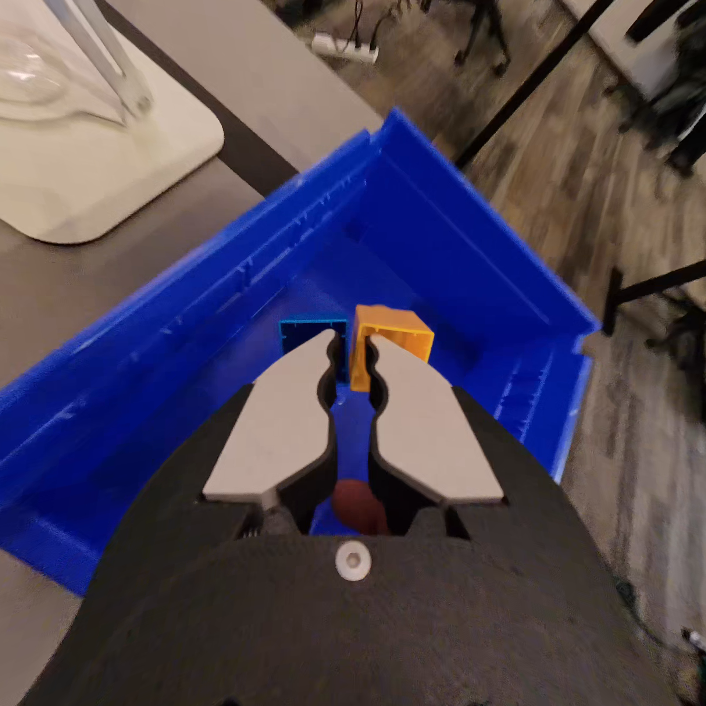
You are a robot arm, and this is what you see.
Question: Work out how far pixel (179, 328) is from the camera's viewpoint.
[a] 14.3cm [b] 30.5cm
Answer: a

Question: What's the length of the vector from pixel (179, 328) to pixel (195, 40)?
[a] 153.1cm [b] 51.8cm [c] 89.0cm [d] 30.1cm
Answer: d

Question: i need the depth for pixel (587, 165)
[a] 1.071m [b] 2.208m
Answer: b

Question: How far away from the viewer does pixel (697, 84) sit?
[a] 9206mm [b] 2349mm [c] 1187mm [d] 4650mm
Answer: b

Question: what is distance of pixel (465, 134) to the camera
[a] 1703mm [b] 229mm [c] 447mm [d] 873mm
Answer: a

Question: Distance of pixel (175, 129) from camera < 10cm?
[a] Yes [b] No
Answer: b

